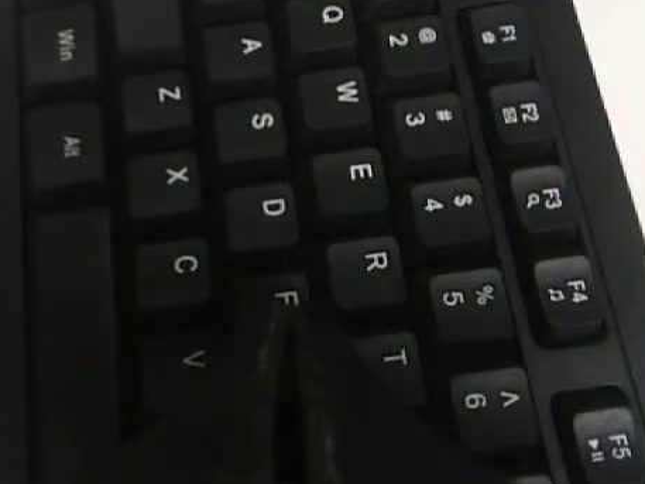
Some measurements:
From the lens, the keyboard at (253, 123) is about 145 millimeters away.
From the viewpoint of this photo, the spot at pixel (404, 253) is 143 millimeters away.
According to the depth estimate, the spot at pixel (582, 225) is 146 millimeters from the camera.
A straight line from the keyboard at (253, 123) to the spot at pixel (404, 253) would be 42 millimeters long.
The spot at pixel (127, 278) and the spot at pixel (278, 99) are 50 millimeters apart.
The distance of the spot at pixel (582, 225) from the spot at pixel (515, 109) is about 27 millimeters.
